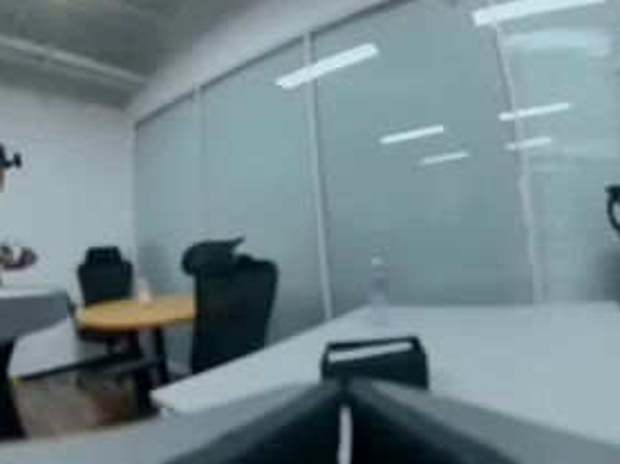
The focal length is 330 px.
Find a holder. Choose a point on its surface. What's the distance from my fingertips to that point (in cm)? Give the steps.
Where the fingertips would meet: at (323, 379), depth ≈ 10.7 cm
Holder: at (372, 366), depth ≈ 58.6 cm
Forward = object depth − fingertip depth = 58.6 − 10.7 = 47.9 cm
Right of the fingertips ≈ 5.9 cm
Down from the fingertips ≈ 21.3 cm
Distance = √(forward² + right² + down²) = √(47.9² + 5.9² + 21.3²) = 52.8 cm
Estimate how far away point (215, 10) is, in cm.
246.3
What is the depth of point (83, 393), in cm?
204.7
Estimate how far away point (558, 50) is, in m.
1.287
